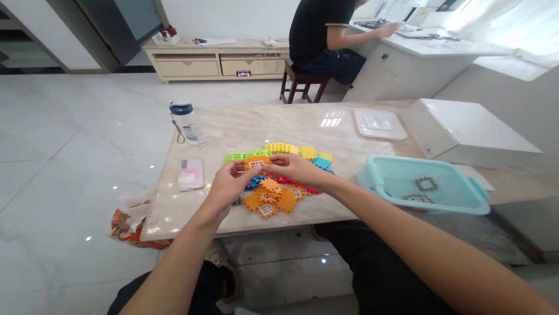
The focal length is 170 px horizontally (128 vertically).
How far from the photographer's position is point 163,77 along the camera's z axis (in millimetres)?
1522

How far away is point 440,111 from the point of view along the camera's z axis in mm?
728

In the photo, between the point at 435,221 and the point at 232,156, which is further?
the point at 435,221

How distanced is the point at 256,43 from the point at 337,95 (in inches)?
38.79

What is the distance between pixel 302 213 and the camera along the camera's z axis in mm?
516

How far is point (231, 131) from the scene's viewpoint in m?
0.698

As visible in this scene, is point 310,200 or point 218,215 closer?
point 218,215

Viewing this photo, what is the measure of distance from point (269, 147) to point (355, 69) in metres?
1.055

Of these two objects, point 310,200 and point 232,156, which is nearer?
point 310,200

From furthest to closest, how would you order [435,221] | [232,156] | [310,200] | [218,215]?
[435,221] > [232,156] > [310,200] > [218,215]

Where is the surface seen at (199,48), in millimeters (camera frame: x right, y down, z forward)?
(-701, -1273, 1356)

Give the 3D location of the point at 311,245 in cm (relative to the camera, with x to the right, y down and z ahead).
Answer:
(19.9, 76.1, 126.7)

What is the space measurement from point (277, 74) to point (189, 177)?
70.95 inches

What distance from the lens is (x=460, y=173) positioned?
548 millimetres

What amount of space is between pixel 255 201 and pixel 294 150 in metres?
0.273

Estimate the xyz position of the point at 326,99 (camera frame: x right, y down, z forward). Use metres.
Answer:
(0.383, -0.648, 1.461)

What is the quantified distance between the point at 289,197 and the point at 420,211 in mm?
350

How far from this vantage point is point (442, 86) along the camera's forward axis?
42.98 inches

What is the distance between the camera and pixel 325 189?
1.120 feet

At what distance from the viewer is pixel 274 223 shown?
1.629 ft

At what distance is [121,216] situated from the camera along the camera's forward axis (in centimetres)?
59.2

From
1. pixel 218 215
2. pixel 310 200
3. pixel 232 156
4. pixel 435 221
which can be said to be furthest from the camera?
pixel 435 221

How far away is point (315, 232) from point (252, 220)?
0.378m
